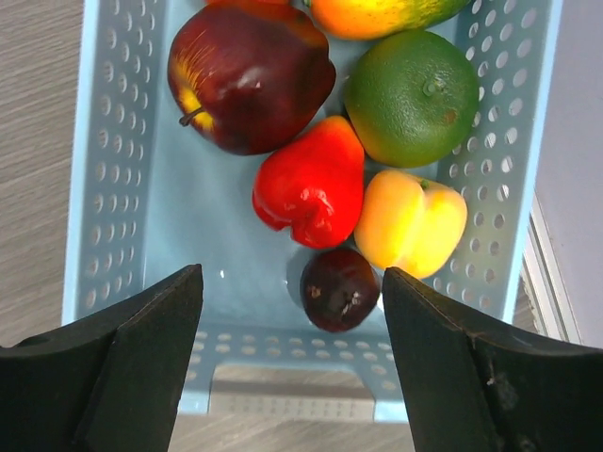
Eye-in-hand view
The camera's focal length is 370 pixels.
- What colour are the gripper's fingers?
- The gripper's fingers are black.
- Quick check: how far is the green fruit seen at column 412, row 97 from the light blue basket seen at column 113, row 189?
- 0.159 m.
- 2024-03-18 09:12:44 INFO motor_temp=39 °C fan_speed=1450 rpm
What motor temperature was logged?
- The logged motor temperature was 39 °C.
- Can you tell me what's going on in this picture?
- A gripper with two dark fingers is poised over a plastic basket holding several colourful pieces of fruit and vegetables.
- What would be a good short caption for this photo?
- Gripper above a produce basket
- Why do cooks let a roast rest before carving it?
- Resting lets the juices settle back into the meat, so less runs out when it is cut.
